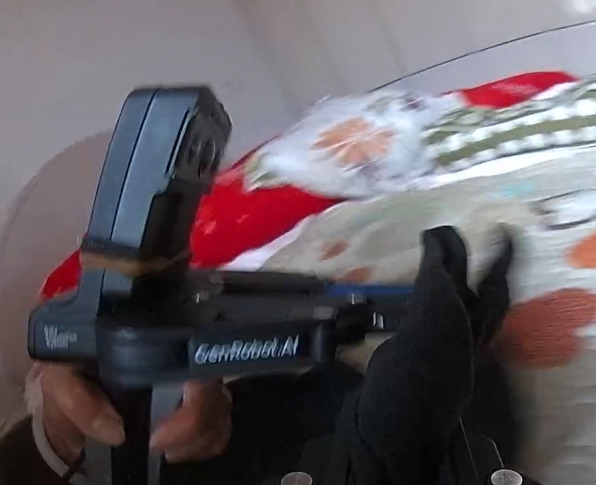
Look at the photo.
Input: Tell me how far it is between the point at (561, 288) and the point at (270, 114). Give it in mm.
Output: 2421 millimetres.
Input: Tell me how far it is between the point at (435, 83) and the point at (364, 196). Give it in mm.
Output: 1561 millimetres.
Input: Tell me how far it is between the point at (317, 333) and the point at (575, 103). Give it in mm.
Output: 657 millimetres.
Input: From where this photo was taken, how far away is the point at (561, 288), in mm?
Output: 279 millimetres.
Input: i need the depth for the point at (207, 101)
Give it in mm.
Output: 149 millimetres.
